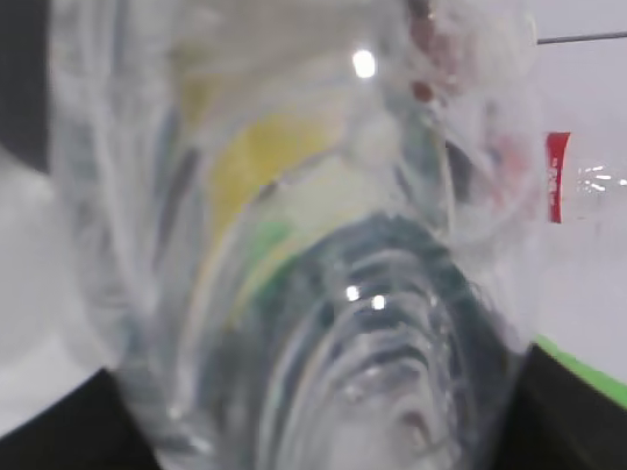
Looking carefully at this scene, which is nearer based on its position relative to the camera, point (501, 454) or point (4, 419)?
point (501, 454)

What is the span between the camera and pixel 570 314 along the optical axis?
19.19 inches

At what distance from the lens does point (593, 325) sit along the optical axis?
0.479 m

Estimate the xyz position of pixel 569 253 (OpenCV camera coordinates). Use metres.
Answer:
(0.219, 0.015, 0.483)

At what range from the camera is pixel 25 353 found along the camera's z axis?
20.7cm

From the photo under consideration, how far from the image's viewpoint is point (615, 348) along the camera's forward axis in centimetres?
47.1

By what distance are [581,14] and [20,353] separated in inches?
19.28

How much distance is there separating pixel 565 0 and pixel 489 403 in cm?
49.7

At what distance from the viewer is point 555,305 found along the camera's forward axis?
492mm

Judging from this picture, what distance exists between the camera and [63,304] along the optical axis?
0.716 ft

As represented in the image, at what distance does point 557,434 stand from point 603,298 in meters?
0.457

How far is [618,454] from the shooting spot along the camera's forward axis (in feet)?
0.215

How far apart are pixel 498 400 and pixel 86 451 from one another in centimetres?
5.5

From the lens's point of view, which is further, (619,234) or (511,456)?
(619,234)

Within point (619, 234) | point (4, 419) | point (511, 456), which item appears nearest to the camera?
point (511, 456)

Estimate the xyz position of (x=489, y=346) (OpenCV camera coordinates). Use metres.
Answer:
(0.029, 0.018, 0.093)

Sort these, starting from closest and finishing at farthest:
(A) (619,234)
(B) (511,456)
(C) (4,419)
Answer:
(B) (511,456) → (C) (4,419) → (A) (619,234)

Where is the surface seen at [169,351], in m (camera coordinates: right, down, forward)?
(-0.023, 0.019, 0.095)

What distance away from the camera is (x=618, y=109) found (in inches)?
18.42

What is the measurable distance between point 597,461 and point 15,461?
0.066 meters

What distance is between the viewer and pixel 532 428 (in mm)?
72

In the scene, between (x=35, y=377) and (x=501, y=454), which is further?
(x=35, y=377)
